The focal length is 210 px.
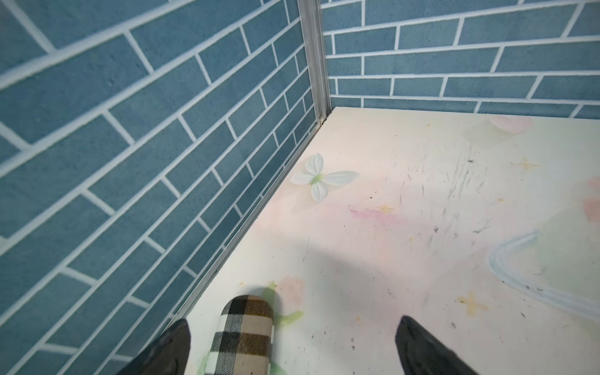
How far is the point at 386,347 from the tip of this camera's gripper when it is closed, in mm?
177

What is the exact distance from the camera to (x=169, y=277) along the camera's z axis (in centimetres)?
31.7

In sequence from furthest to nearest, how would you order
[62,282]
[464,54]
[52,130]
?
[464,54]
[62,282]
[52,130]

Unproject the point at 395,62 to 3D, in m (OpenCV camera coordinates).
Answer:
(0.204, -0.260, 0.420)

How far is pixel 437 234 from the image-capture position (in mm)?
276

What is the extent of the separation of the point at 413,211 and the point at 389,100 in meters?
0.284

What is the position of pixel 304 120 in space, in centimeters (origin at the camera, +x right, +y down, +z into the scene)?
(2.7, -18.7, 52.5)

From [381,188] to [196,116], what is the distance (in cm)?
29.8

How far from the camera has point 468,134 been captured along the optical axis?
37.4 cm

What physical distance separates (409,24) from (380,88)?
111 millimetres

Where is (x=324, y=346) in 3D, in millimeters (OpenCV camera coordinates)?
(34, 147, 228)

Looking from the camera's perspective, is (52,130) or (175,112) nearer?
(52,130)

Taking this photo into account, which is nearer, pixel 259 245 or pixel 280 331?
pixel 280 331

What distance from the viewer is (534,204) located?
0.272m

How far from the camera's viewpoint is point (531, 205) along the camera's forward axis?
27.2 centimetres

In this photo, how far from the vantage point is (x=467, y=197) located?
29.8 cm

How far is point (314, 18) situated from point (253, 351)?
52.9cm

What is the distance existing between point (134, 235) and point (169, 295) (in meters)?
0.113

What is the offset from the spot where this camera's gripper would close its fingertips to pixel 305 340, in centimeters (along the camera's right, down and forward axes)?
(1.4, 9.5, 14.0)

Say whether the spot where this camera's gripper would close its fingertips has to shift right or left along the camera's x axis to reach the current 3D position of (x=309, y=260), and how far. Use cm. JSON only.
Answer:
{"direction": "right", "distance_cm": 2.2}

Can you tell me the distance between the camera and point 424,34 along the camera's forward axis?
371 mm

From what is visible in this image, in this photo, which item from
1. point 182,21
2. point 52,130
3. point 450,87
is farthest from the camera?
point 450,87

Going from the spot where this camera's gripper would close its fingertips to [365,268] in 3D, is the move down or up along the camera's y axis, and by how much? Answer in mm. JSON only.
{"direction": "down", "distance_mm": 31}

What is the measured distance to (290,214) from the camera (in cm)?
35.3

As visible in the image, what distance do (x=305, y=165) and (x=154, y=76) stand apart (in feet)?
0.882

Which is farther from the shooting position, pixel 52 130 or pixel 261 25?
pixel 261 25

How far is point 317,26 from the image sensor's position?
1.406 feet
